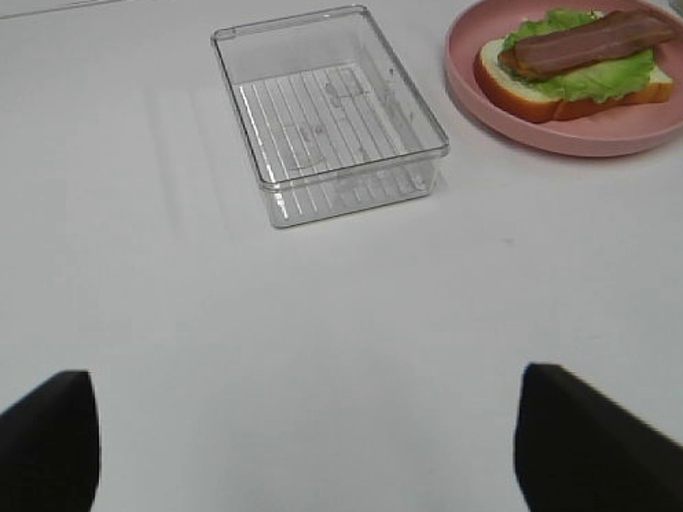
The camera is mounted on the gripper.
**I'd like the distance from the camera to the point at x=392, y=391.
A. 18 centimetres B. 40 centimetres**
B

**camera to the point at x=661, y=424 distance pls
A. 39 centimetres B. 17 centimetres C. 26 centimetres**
A

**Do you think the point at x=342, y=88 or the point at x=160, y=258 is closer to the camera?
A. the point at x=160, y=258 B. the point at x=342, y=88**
A

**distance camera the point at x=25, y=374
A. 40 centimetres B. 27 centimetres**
A

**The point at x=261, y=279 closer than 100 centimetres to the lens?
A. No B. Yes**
B

